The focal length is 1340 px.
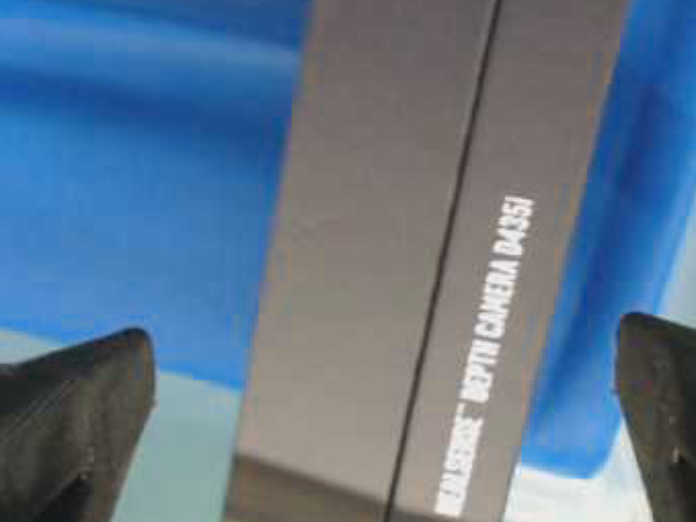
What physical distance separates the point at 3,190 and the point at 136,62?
46 mm

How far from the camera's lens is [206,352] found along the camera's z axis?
331mm

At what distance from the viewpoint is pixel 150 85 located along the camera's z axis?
316 mm

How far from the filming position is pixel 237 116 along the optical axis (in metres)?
0.316

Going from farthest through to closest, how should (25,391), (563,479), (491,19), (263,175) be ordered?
(563,479)
(263,175)
(491,19)
(25,391)

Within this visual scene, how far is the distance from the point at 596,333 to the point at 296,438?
10.3 cm

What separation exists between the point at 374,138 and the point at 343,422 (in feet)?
0.170

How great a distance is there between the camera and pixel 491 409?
23.6 cm

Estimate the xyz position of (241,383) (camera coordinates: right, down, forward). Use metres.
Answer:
(-0.027, 0.031, 0.333)

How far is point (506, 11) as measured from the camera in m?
0.220

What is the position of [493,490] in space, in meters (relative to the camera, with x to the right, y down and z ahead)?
(0.026, 0.041, 0.240)

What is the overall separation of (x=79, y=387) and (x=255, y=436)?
0.110 metres

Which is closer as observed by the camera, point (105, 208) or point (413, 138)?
point (413, 138)

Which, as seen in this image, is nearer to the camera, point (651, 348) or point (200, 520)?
point (651, 348)

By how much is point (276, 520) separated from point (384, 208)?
0.206 ft

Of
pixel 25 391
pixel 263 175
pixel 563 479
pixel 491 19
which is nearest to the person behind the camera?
pixel 25 391

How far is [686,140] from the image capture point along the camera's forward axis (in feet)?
0.989

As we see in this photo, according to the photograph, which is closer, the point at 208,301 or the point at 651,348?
the point at 651,348

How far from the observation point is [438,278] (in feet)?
0.761

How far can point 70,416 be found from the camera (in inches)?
5.35

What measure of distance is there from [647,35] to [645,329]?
16.5 centimetres

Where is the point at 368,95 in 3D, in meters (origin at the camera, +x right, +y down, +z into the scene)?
(0.003, -0.028, 0.226)

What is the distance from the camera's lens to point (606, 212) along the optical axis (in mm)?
309
